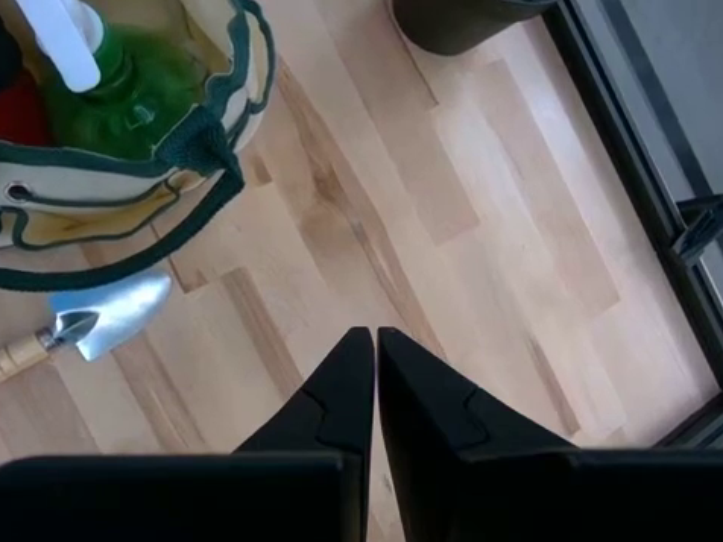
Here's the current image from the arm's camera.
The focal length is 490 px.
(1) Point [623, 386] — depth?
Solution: roughly 0.412m
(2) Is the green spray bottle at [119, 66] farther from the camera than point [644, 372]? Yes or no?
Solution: no
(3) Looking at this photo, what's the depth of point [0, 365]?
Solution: roughly 0.268m
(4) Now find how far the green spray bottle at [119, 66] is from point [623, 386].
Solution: roughly 0.420m
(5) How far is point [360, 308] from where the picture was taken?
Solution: roughly 0.353m
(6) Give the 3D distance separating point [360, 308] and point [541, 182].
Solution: roughly 0.184m
